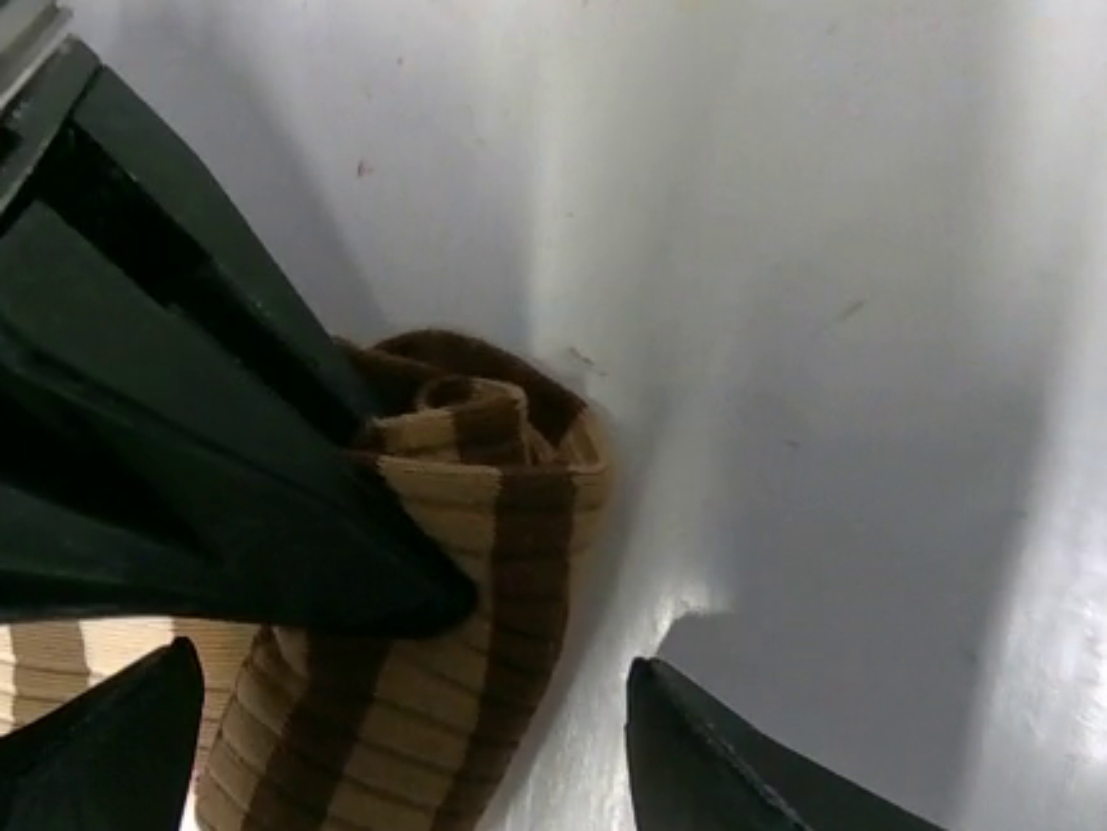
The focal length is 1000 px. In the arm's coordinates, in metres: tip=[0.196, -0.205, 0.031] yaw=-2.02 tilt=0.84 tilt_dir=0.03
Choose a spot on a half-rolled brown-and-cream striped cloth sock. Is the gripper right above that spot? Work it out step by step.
Half-rolled brown-and-cream striped cloth sock: at (405, 781)
Spot straight below the gripper: (411, 675)
Offset right in the picture ≈ 0.000 m
Offset up in the picture ≈ -0.017 m
Picture right, in the arm's axes = (cos(yaw), sin(yaw)) = (cos(-2.02), sin(-2.02)) = (-0.434, -0.901)
Picture up, in the arm's axes = (-sin(yaw), cos(yaw)) = (0.901, -0.434)
Move = offset right * picture right + offset up * picture up = 0.000 * (-0.434, -0.901) + (-0.017) * (0.901, -0.434) = (-0.015, 0.007) m
New position = tip + move = (0.196, -0.205) + (-0.015, 0.007) = (0.181, -0.198) m
Length of the move = sqrt((-0.015)^2 + 0.007^2) = 0.017 m
Lined up (within 0.02 m)? 0.017 < 0.02, so yes
